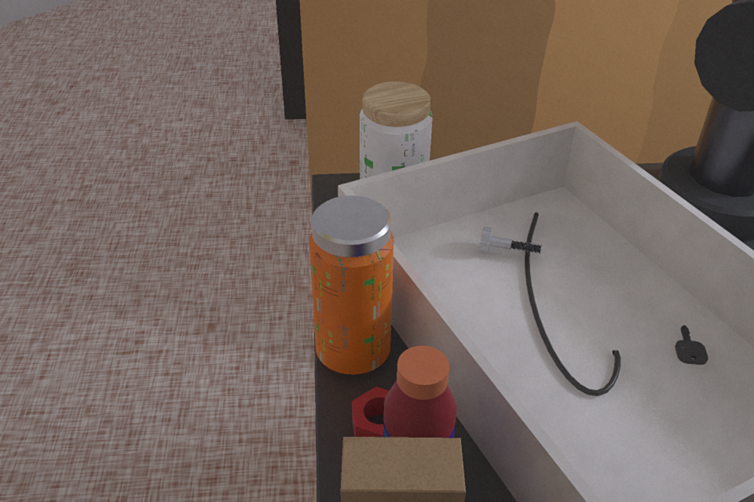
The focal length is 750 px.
the jar at pixel x=394, y=128 depth from viewpoint (centimetres): 67.8
the spot at x=553, y=204 distance from lens (centimetres): 75.9
the key at pixel x=690, y=349 distance to camera (centimetres): 60.4
d(the bolt at pixel x=504, y=242, the key at pixel x=690, y=349) (centimetres): 18.1
